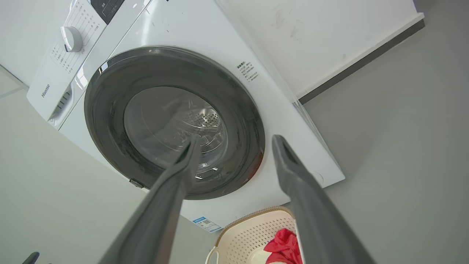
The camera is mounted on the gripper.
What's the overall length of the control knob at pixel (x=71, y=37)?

It's about 2.1 inches long.

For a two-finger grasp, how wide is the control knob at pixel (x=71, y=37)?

Roughly 1.5 inches.

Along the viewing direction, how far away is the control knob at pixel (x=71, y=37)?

Looks like 15.1 inches.

